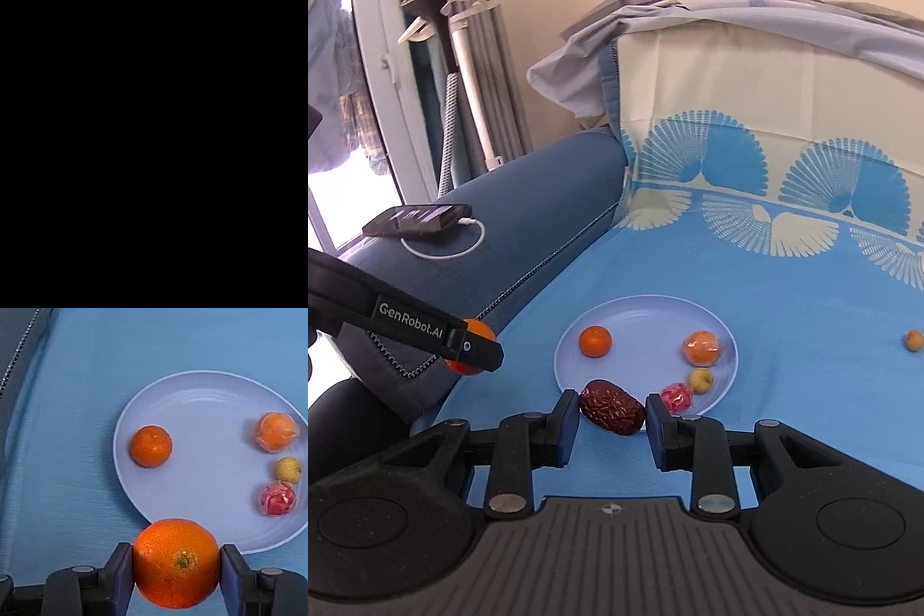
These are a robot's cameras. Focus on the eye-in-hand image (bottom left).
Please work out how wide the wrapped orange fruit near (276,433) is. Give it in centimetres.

3.9 cm, roughly.

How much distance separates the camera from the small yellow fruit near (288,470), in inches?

The depth is 14.0 in.

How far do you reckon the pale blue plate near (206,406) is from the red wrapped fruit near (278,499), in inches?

5.0 in or so.

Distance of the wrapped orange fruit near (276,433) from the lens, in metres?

I'd say 0.368 m.

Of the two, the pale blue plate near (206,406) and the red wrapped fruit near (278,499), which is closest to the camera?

The nearer one is the red wrapped fruit.

